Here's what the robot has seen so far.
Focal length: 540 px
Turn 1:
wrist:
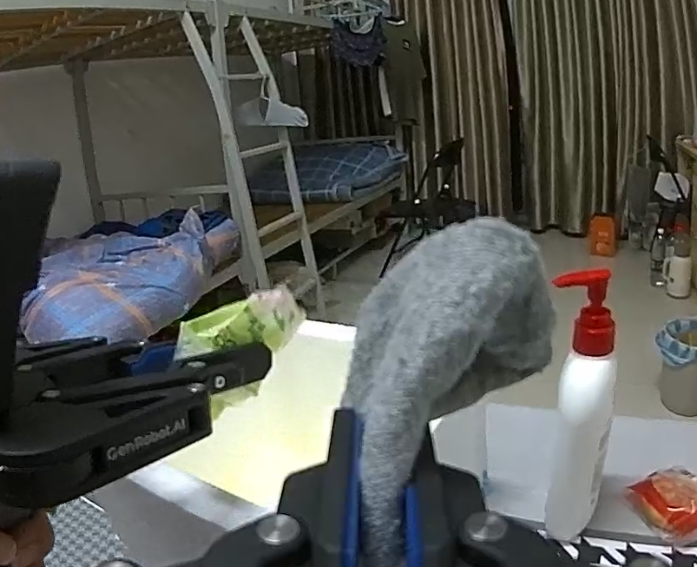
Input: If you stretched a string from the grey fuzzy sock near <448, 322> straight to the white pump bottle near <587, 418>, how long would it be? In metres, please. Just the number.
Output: 0.25
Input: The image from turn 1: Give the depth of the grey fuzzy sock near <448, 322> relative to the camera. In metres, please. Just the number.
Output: 0.10
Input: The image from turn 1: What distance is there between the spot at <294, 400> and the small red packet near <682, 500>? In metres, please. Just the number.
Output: 0.30
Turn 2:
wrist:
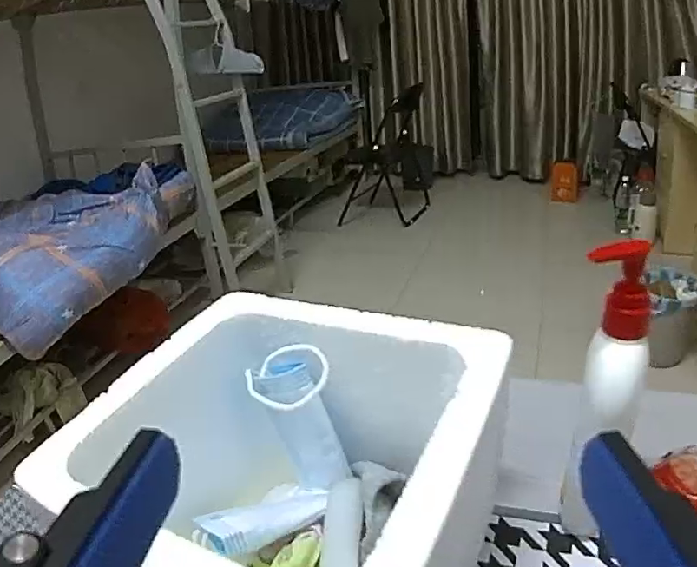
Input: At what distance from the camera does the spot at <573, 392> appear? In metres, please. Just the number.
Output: 0.44
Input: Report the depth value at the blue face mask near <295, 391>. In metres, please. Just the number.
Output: 0.28
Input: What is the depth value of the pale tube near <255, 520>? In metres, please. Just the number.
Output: 0.26
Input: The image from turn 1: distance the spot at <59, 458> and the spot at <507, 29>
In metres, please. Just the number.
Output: 3.94
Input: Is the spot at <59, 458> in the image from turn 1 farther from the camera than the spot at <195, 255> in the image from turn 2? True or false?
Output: false
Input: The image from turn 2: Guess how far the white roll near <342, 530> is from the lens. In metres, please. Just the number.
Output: 0.24
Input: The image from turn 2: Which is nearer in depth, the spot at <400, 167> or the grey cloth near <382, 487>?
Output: grey cloth near <382, 487>
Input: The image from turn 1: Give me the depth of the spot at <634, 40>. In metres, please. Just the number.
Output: 2.90
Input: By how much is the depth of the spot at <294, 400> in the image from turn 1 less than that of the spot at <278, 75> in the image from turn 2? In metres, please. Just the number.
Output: 3.47
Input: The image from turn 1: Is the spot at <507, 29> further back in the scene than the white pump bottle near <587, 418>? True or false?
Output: true
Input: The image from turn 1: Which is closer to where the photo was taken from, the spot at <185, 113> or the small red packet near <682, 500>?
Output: small red packet near <682, 500>
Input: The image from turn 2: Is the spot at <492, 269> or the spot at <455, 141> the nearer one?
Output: spot at <492, 269>
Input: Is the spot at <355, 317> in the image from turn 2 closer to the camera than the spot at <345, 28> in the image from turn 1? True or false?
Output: true
